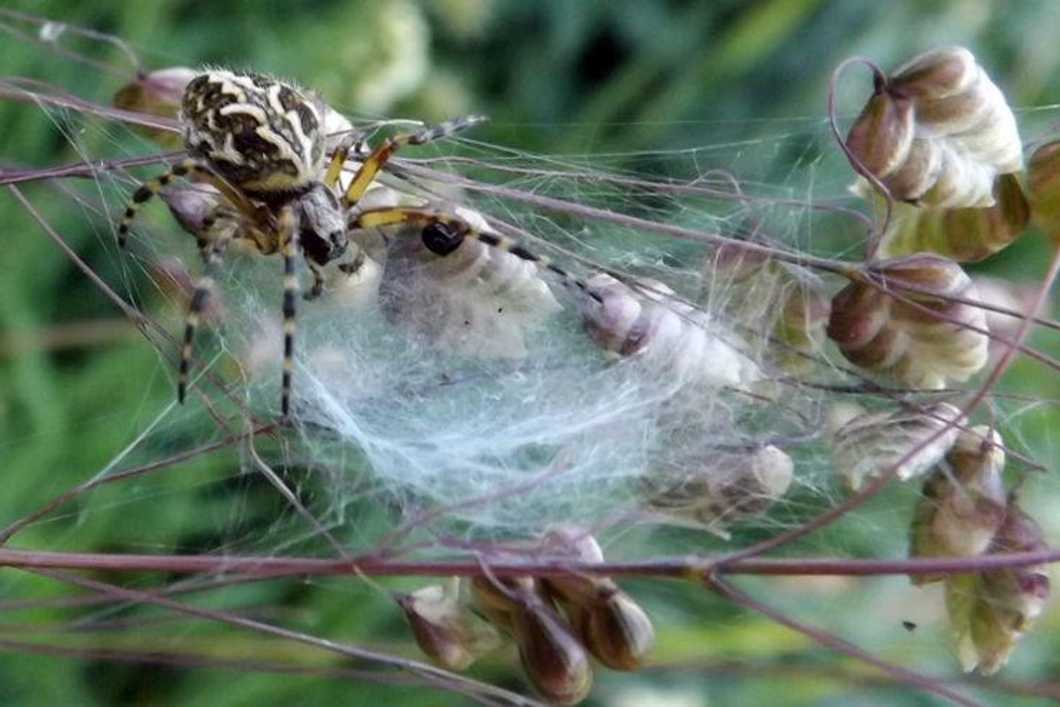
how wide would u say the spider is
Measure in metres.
0.017 m.
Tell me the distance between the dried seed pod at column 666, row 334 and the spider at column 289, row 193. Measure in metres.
0.025 m.
